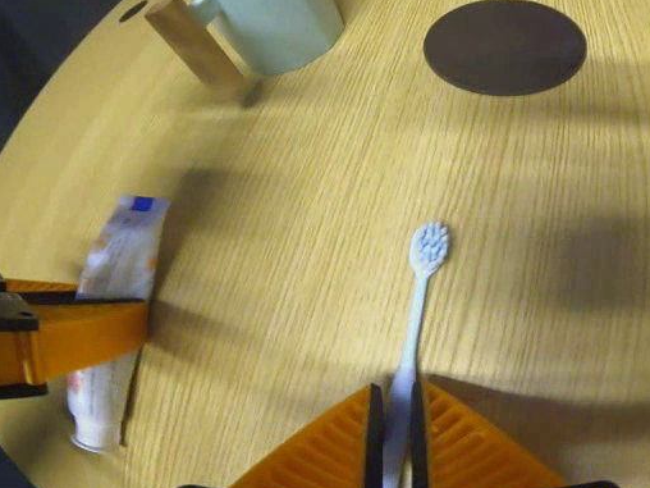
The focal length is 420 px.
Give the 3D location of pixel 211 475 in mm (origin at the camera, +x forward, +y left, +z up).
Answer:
(170, 62, -132)

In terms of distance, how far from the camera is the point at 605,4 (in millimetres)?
167

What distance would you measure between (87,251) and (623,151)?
1.107 ft

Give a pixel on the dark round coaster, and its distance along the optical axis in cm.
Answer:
(504, 46), 18.4 cm

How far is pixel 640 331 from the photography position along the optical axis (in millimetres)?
119

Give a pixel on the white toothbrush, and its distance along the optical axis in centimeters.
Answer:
[419, 291], 16.0 centimeters

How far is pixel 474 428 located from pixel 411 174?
0.411 ft

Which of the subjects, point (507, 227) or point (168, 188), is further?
point (168, 188)

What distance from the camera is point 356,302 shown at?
17.2 cm

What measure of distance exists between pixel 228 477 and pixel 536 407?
5.76 inches

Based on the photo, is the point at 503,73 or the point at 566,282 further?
the point at 503,73

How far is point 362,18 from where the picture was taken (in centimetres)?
23.5

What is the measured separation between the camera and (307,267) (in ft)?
0.613

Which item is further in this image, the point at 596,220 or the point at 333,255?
the point at 333,255

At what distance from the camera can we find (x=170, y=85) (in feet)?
0.978

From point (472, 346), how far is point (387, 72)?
169 mm

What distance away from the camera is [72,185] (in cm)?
31.2

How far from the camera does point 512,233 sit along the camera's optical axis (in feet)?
0.505

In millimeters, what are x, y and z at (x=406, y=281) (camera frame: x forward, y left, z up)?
(166, -33, -18)
